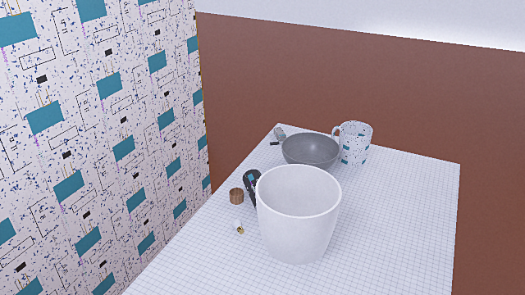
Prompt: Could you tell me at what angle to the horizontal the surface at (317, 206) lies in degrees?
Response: approx. 82°

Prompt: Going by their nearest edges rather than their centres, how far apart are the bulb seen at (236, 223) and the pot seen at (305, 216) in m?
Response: approx. 0.041 m

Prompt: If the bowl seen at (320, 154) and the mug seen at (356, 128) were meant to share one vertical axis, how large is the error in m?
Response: approx. 0.143 m

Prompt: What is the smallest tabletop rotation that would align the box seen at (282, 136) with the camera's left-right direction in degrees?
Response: approx. 73°

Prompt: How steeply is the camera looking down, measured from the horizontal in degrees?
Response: approx. 33°

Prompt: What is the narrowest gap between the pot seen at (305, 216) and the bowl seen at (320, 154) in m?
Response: approx. 0.117 m

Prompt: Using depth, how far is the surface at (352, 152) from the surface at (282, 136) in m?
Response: approx. 0.242 m

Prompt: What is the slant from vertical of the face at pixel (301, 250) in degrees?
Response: approx. 8°

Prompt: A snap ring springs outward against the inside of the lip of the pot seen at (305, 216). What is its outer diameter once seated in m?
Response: approx. 0.170 m

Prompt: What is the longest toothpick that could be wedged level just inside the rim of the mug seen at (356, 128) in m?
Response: approx. 0.090 m

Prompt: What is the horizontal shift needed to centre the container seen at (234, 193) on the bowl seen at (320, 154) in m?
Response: approx. 0.246 m

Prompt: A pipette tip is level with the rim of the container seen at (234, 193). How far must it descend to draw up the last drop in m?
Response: approx. 0.021 m

